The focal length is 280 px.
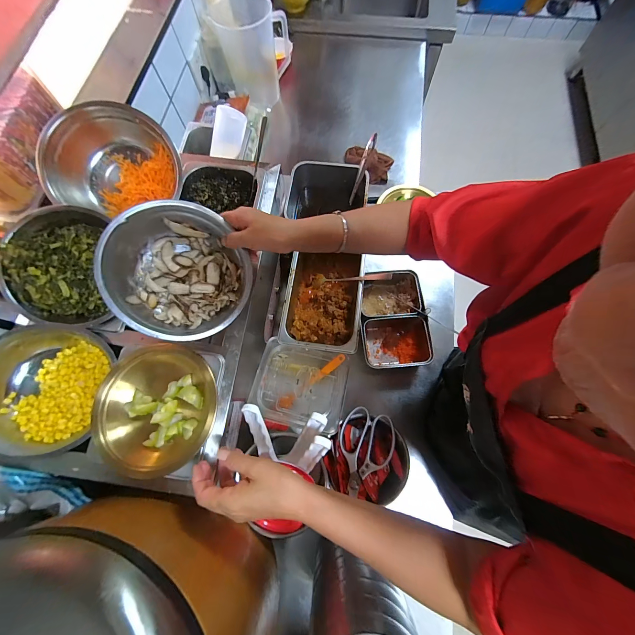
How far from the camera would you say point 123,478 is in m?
0.37

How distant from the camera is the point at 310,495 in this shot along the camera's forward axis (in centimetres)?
30.9

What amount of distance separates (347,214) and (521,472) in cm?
35.6

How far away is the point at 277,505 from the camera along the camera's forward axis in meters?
0.30

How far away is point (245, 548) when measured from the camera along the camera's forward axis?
424 millimetres

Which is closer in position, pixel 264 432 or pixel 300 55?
pixel 264 432

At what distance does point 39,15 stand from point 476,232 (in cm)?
75.7

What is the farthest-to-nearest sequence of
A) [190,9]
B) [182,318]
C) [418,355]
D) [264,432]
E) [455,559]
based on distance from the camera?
[190,9] > [418,355] > [264,432] > [182,318] > [455,559]

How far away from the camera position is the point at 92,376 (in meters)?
0.43

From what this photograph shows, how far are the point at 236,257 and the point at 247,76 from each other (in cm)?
78.1

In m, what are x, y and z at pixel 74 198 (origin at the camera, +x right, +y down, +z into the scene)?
(-0.412, -0.202, 0.470)

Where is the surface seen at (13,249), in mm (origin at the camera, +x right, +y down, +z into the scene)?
(-446, -100, 407)

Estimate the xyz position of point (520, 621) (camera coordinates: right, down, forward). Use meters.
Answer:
(0.172, 0.257, 0.234)

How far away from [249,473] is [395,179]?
0.83 m

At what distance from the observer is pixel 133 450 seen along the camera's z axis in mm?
386

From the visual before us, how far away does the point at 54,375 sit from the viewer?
1.391ft

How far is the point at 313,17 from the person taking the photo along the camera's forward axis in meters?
1.02

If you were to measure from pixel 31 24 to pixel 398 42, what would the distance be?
1.09 metres

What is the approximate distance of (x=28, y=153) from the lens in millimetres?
498

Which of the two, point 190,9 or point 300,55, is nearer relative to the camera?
point 190,9

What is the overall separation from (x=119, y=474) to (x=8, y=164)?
55.1cm

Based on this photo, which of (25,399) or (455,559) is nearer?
(455,559)

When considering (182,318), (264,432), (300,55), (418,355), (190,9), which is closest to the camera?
(182,318)
